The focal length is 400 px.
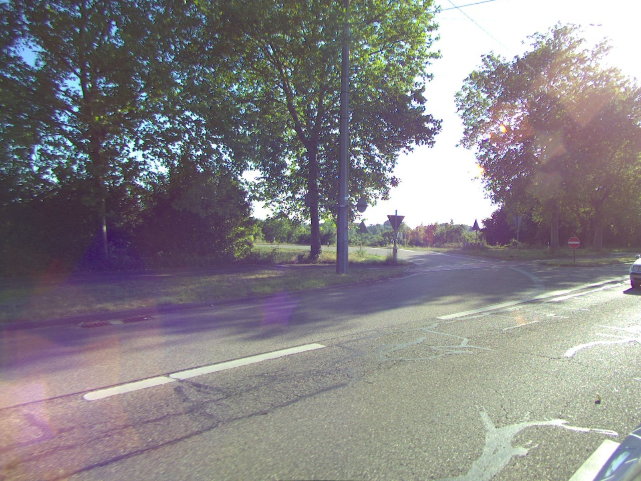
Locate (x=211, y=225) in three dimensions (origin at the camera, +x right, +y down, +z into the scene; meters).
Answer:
(-5.85, -0.81, 21.43)

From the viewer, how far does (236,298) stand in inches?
375

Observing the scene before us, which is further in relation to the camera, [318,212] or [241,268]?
[318,212]

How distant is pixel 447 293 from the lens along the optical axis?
426 inches

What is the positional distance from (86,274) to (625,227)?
76147 millimetres

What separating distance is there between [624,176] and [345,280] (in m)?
35.7

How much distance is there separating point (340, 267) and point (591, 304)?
9.33m

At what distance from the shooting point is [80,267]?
14794 millimetres

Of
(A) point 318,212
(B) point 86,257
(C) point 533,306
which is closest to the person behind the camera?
(C) point 533,306

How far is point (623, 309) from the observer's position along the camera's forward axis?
8.28 metres

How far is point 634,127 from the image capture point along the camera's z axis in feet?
92.4

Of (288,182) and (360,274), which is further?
(288,182)

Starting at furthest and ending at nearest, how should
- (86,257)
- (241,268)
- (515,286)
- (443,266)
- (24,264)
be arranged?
1. (443,266)
2. (241,268)
3. (86,257)
4. (24,264)
5. (515,286)

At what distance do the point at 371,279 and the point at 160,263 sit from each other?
9.08 meters

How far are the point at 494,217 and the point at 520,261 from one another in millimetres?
56166

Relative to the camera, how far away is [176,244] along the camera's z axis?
21.3m

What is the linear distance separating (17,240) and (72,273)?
200 centimetres

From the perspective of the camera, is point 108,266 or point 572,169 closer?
point 108,266

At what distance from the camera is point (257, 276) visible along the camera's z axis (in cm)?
1398

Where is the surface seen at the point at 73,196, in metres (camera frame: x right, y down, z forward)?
(-9.48, -1.63, 15.28)

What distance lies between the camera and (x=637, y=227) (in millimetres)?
59416

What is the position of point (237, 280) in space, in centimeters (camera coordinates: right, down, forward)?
(-260, 120, 1248)

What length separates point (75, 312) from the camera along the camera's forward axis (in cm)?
723
